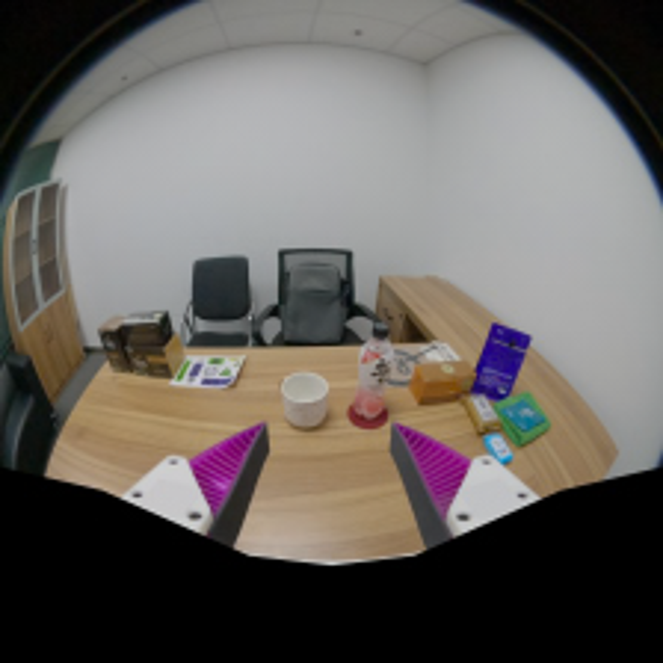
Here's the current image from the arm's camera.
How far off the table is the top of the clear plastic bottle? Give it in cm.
20.2 centimetres
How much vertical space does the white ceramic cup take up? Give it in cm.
8.6 centimetres
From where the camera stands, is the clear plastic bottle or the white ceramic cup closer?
the clear plastic bottle
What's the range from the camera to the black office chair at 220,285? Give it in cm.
144.0 centimetres
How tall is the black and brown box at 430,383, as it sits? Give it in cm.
7.8 centimetres
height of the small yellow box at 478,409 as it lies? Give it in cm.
3.4 centimetres
